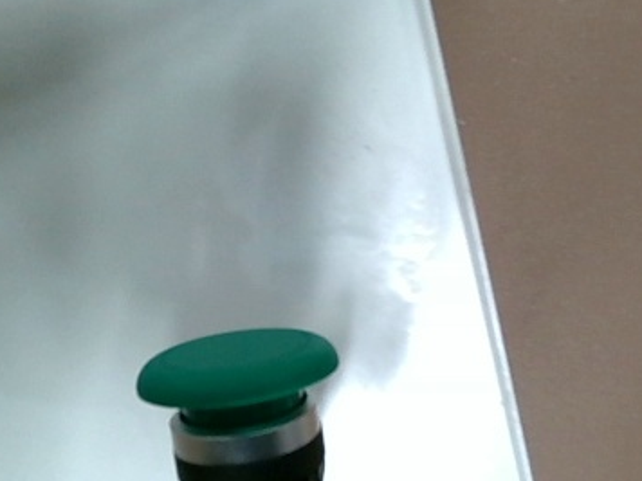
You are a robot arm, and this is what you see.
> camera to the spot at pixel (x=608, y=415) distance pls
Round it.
29 cm
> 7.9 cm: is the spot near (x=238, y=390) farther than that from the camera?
Yes
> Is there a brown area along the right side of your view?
Yes, there is.
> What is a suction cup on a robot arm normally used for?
It is used to pick up and hold objects by suction.
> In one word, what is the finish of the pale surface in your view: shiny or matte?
Shiny
